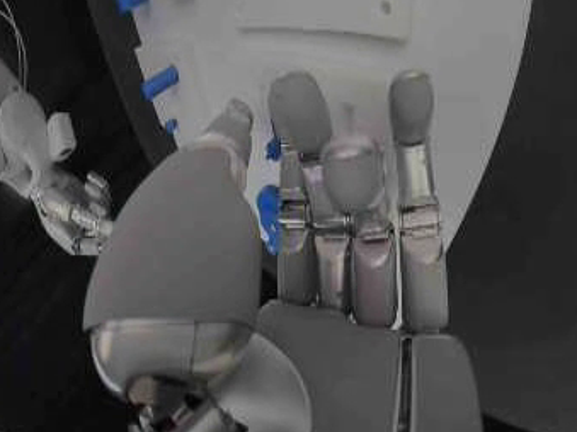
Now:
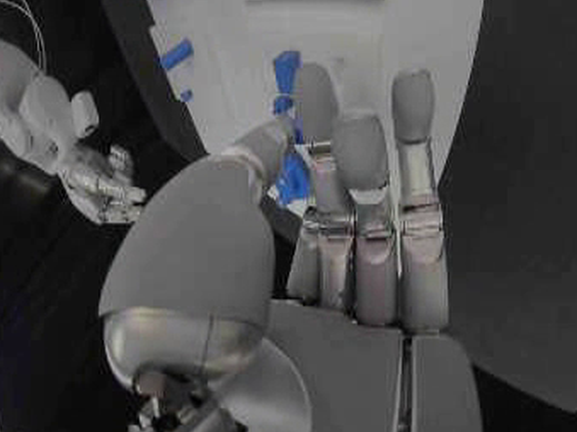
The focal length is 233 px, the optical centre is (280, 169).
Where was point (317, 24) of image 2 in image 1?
[323, 63]
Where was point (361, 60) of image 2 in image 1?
[374, 109]
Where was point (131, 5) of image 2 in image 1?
[118, 22]
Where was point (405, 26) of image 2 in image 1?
[429, 73]
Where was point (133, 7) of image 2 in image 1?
[120, 24]
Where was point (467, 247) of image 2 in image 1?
[473, 302]
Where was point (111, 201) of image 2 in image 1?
[85, 232]
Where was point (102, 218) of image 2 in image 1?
[76, 249]
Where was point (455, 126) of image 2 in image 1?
[474, 186]
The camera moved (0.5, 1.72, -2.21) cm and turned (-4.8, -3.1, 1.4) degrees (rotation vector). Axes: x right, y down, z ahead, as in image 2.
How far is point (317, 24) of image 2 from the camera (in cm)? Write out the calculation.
Match in image 1: (323, 63)
Lens distortion: too large to triangulate
Depth by eye ≈ 13.5 cm
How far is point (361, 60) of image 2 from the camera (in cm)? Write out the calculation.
Match in image 1: (374, 109)
Lens distortion: too large to triangulate
Depth by eye ≈ 12.9 cm
